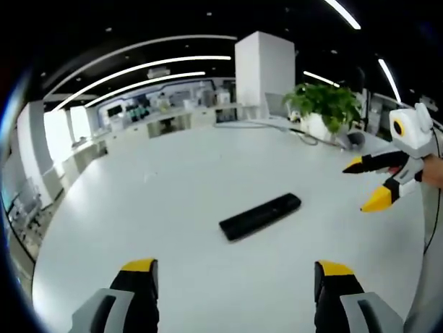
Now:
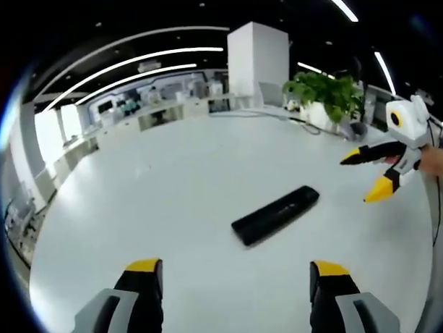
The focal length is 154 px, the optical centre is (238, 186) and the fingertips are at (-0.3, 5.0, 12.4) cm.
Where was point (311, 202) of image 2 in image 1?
[292, 208]
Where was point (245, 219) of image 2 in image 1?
[231, 219]
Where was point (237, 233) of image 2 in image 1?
[224, 232]
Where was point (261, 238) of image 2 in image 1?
[242, 237]
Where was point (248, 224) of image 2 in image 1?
[234, 224]
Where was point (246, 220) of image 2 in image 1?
[232, 220]
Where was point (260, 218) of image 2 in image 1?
[244, 219]
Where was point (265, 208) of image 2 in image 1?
[252, 210]
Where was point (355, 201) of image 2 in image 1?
[350, 210]
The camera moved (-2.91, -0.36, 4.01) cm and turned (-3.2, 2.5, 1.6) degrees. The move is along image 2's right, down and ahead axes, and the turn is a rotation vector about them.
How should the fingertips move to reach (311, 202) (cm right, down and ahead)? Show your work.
Same point in image 1: (292, 208)
Lens distortion: too large to triangulate
Depth: about 22.3 cm
Right of the camera: about 11.6 cm
Down from the camera: about 2.6 cm
From the fingertips = (right, down, depth) - fingertips = (11.6, 2.6, 22.3) - (-0.3, 5.0, 12.4) = (11.9, -2.4, 9.9) cm
If I closed now, would that point be between the fingertips? no
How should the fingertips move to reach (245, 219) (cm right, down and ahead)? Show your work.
Same point in image 1: (231, 219)
Lens distortion: small
Without the rotation = (231, 219) rotated by (3.2, -2.5, -1.6) degrees = (225, 210)
Parallax in x = 225 - 245 = -20 px
Pixels from centre = 225 - 238 = -13 px
Depth = (focal length * move right - pixels from centre * move ahead) / parallax = (154 * (-2.91) - (-13) * 4.01) / (-20) = (-448.14 - (-52.13)) / (-20) = -396.01 / (-20) = 19.8 cm
Right of the camera: about 0.9 cm
Down from the camera: about 4.4 cm
From the fingertips = (right, down, depth) - fingertips = (0.9, 4.4, 19.8) - (-0.3, 5.0, 12.4) = (1.2, -0.6, 7.4) cm
If I closed now, would that point be between the fingertips? no
